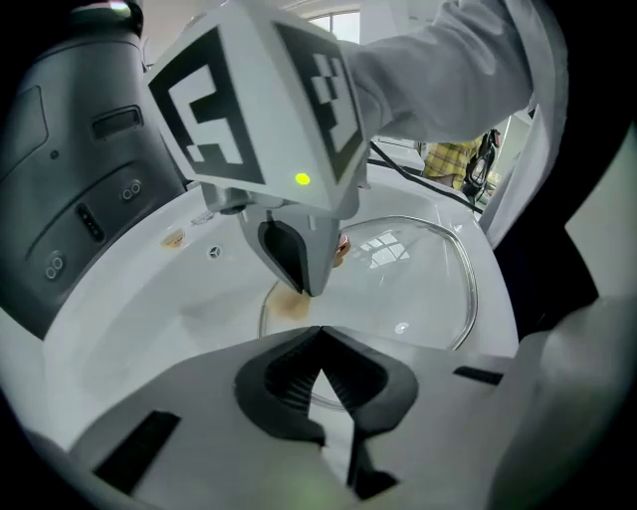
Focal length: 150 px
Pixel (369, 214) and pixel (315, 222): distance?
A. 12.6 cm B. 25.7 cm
B
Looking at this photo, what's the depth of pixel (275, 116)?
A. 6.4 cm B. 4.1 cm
B
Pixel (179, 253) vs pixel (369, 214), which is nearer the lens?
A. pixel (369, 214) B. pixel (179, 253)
B
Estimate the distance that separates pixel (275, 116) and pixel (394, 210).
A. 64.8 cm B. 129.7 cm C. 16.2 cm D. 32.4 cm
D
